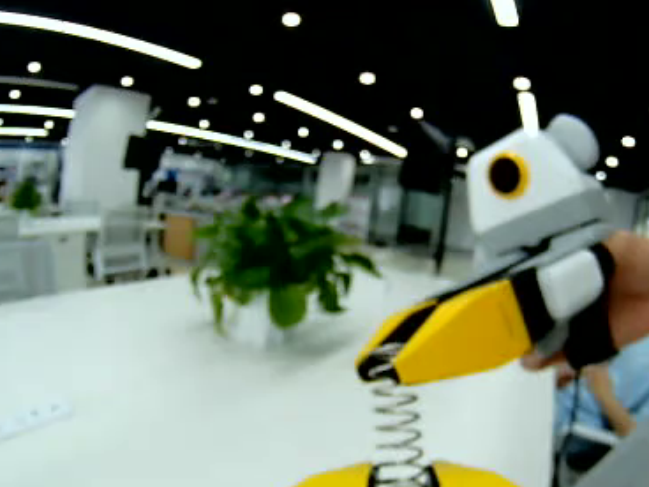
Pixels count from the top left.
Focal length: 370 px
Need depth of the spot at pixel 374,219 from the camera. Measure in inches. I'd estimate 217.2 in.
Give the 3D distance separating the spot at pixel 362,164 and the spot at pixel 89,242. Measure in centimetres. That's roughly 468.4 cm.
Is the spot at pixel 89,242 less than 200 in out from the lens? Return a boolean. true
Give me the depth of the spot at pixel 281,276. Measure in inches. 25.8 in or so.
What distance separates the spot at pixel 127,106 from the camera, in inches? 191.8 in, roughly.
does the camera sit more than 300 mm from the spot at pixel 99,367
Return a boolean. true
